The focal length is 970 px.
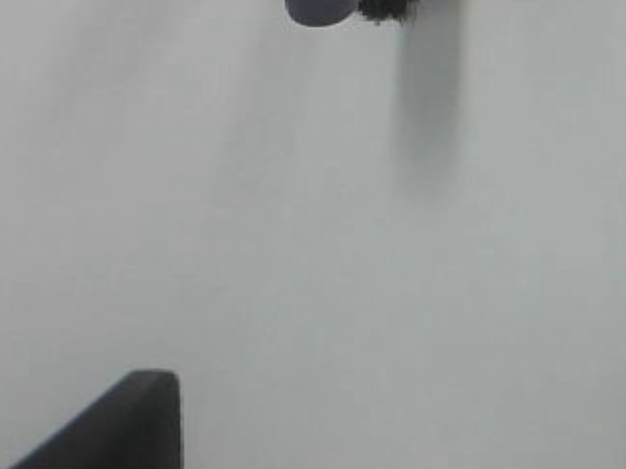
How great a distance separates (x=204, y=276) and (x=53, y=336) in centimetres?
6.2

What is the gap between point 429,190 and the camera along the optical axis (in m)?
0.424

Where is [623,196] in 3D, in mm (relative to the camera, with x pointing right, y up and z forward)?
(135, 16, 411)

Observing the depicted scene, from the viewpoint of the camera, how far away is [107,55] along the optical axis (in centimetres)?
49.5

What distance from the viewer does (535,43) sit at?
47.3 cm

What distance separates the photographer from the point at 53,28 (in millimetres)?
510

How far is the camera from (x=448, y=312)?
1.267 feet

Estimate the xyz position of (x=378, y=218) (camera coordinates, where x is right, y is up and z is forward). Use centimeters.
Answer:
(2.8, 0.7, 41.8)

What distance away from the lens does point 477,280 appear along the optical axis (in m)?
0.394

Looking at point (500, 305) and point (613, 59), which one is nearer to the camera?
point (500, 305)

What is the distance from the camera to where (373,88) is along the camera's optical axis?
0.465 metres

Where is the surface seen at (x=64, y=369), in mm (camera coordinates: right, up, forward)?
(-94, -51, 390)

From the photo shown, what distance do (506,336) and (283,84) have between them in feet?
0.567

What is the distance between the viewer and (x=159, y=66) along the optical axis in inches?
19.18

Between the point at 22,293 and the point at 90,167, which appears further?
the point at 90,167

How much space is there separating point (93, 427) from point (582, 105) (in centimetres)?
38.1

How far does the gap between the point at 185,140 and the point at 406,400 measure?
0.168 metres

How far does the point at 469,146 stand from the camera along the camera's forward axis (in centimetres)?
43.7

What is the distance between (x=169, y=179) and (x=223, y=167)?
2.4cm

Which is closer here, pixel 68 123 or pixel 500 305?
pixel 500 305

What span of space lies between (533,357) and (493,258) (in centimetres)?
4.8

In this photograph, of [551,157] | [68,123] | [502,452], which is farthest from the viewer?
[68,123]

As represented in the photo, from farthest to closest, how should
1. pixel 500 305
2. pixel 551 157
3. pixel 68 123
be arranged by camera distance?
pixel 68 123
pixel 551 157
pixel 500 305
